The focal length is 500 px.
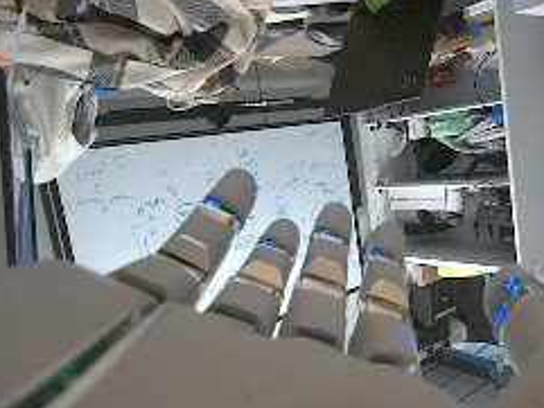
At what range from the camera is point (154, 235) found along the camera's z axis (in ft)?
6.550

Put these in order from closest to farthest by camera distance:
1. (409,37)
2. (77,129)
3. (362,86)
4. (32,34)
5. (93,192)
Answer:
(32,34)
(409,37)
(362,86)
(77,129)
(93,192)

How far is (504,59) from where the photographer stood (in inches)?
64.05

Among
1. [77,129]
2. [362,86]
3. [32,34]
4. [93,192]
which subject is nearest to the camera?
[32,34]

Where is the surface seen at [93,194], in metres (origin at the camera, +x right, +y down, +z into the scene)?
(-0.564, -0.026, 1.920)

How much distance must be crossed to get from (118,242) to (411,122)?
133.2 centimetres

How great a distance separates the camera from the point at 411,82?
2.356 feet

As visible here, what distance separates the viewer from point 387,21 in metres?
0.818

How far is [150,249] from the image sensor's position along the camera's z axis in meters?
1.988

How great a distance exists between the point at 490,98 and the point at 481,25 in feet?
0.863

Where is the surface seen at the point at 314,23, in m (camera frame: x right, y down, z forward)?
(0.096, -0.344, 1.053)

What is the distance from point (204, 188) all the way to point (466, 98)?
111.4 cm

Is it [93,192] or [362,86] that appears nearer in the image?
[362,86]

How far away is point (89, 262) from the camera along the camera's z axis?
192.8 cm

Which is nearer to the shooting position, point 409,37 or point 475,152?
point 409,37

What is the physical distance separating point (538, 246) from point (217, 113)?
4.379 ft

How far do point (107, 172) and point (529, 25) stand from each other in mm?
1568

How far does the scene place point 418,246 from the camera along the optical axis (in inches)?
90.03

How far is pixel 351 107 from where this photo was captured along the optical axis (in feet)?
2.893

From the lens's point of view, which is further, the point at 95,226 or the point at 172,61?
the point at 95,226

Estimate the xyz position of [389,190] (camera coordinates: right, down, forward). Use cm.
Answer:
(58.0, -6.3, 240.3)

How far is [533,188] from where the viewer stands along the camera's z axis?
1726mm

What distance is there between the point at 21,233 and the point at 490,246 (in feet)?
5.951
